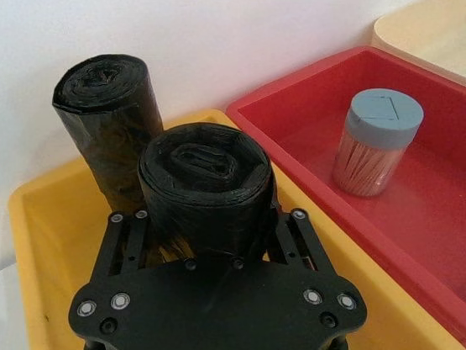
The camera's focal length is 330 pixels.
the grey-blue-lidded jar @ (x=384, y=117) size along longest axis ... 93 mm
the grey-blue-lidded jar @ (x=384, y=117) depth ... 247 mm
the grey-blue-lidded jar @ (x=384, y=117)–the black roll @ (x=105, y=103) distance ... 209 mm
